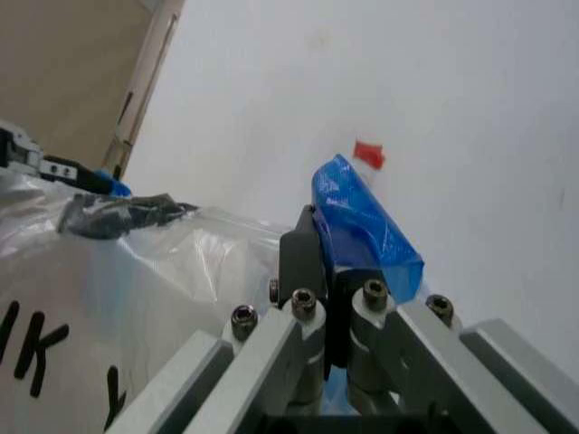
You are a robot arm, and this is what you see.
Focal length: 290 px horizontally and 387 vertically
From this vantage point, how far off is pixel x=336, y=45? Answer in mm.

614 mm

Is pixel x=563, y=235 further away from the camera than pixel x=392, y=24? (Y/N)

N

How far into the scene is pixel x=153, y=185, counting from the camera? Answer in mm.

838 mm

